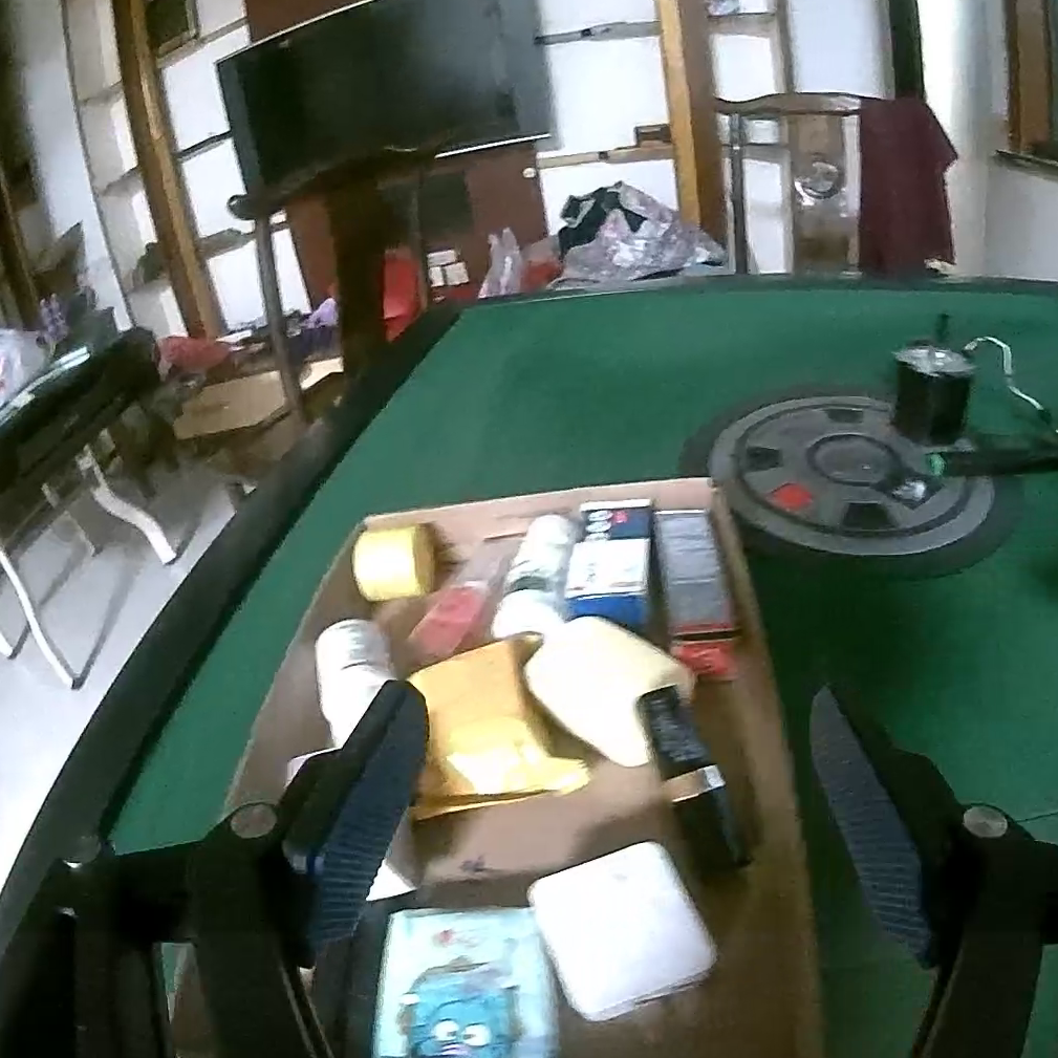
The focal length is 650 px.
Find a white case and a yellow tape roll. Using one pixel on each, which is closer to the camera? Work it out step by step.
White case: pixel (621, 928), depth ≈ 16.7 cm
Yellow tape roll: pixel (396, 559), depth ≈ 32.3 cm
Comparison: 16.7 < 32.3
Answer: white case
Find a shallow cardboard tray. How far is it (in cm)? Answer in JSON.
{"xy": [777, 865], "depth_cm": 19.4}
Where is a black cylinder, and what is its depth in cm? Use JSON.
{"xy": [930, 394], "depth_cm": 38.6}
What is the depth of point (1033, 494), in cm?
34.7
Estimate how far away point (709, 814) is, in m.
0.20
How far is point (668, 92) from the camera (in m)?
1.79
